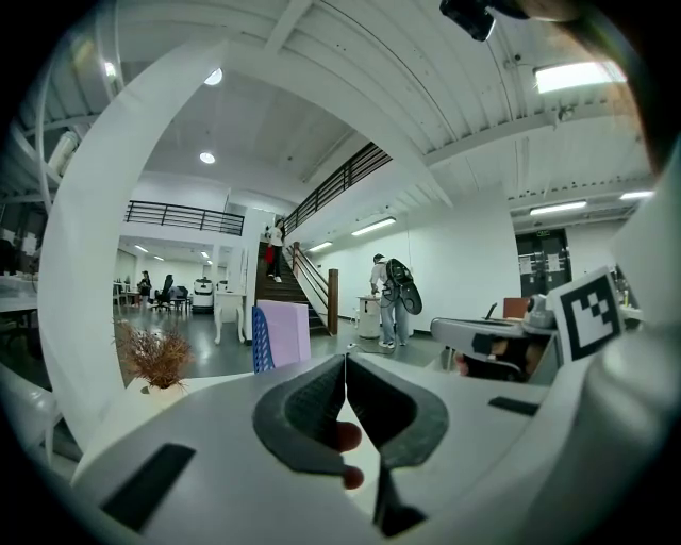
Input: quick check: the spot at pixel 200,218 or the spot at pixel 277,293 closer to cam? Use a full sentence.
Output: Of the spot at pixel 200,218 and the spot at pixel 277,293, the lower depth value goes to the spot at pixel 277,293.
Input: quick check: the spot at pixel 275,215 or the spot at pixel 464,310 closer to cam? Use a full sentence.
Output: Of the spot at pixel 275,215 and the spot at pixel 464,310, the lower depth value goes to the spot at pixel 464,310.
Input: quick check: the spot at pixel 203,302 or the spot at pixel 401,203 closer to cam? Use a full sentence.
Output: Of the spot at pixel 203,302 and the spot at pixel 401,203, the lower depth value goes to the spot at pixel 401,203.
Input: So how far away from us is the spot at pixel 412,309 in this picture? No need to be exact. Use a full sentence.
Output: The camera is separated from the spot at pixel 412,309 by 2.0 m.
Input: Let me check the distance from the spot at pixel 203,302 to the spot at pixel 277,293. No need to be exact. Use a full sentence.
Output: The direct distance between the spot at pixel 203,302 and the spot at pixel 277,293 works out to 2.7 m.
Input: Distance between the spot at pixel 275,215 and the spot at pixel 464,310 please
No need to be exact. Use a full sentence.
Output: From the spot at pixel 275,215 to the spot at pixel 464,310 it is 8.7 m.
